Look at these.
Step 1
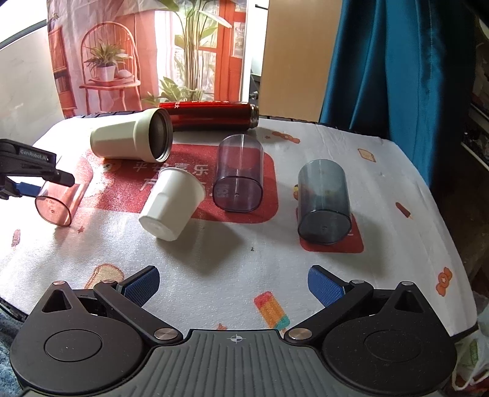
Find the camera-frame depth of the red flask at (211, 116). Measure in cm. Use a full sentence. Looking through the camera, the red flask at (211, 116) is about 40.2 cm away.
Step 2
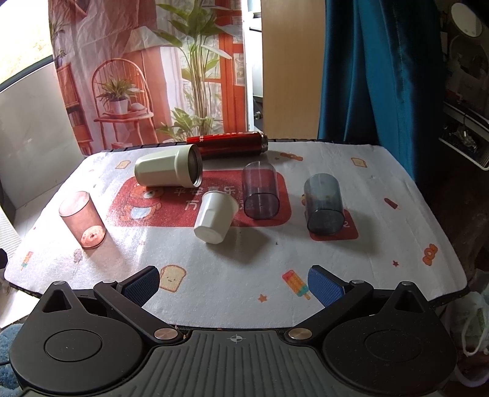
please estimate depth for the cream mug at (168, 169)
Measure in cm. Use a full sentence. The distance between the camera and the cream mug at (168, 169) comes out to 42.3 cm.
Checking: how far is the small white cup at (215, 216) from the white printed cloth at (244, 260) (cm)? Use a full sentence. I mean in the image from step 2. Taking depth into account, the small white cup at (215, 216) and the white printed cloth at (244, 260) are 7.8 cm apart.
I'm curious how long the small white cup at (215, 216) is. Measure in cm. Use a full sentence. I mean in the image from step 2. End to end, the small white cup at (215, 216) spans about 8.4 cm.
